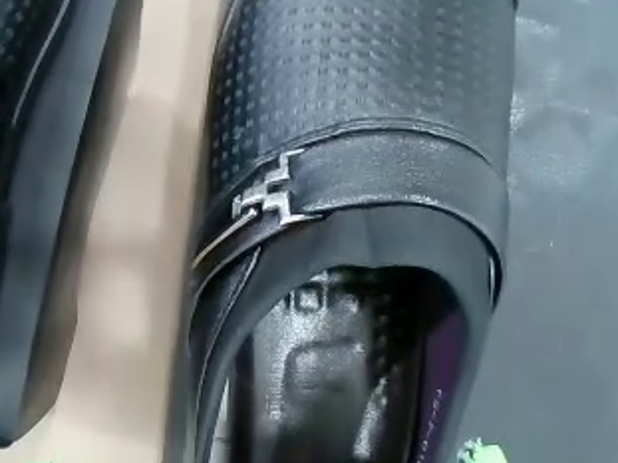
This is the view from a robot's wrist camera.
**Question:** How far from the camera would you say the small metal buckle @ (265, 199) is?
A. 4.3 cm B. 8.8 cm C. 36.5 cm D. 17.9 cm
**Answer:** D

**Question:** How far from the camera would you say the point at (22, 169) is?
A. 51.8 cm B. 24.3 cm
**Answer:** B

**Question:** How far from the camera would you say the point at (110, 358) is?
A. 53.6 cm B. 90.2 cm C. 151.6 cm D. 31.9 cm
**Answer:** D

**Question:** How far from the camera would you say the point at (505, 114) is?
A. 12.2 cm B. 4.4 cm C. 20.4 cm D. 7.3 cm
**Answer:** C

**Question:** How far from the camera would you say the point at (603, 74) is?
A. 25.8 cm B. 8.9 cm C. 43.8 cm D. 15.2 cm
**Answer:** A

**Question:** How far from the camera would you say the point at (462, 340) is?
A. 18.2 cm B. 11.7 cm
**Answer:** A

